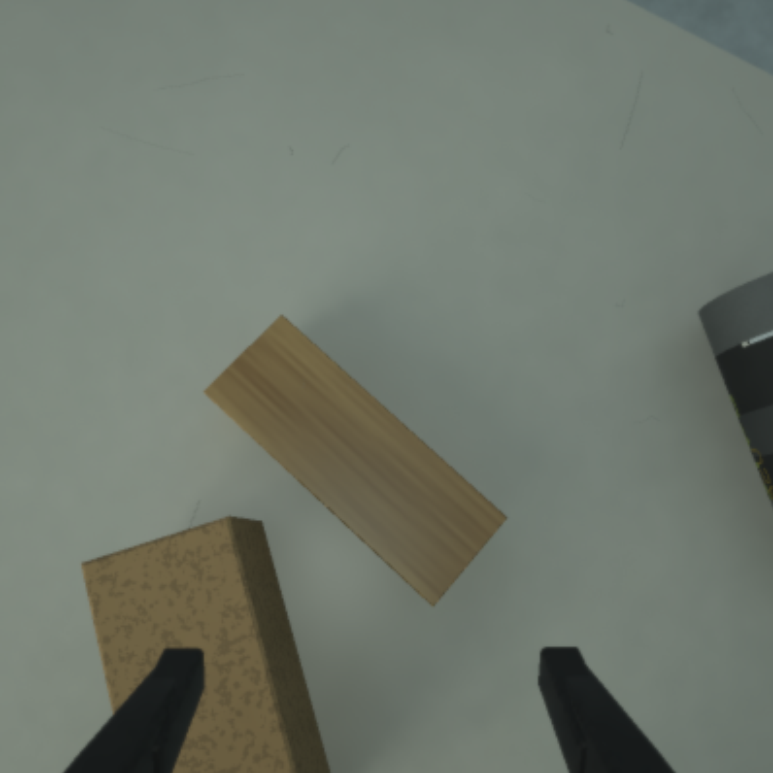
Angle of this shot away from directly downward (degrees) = 13
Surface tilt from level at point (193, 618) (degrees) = 0
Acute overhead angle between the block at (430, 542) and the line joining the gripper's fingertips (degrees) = 42
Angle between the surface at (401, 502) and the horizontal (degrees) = 0
